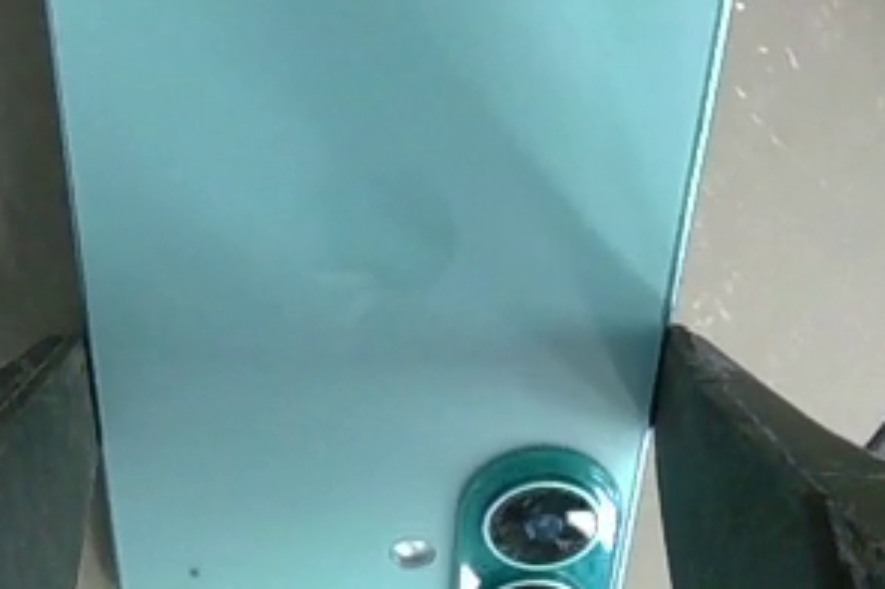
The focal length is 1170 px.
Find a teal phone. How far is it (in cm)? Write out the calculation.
Position in the image: (387, 109)
Edges: (62, 107), (721, 28)
Size in pixels = √((721 − 62)² + (107 − 28)²) = 664 px
Actual size ≈ 7.1 cm
Distance from the camera = focal length × actual size / size in pixels = 1170 × 7.1 / 664 = 12.5 cm
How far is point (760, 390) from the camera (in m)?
0.122
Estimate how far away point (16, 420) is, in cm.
11.5
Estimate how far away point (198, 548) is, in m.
0.153
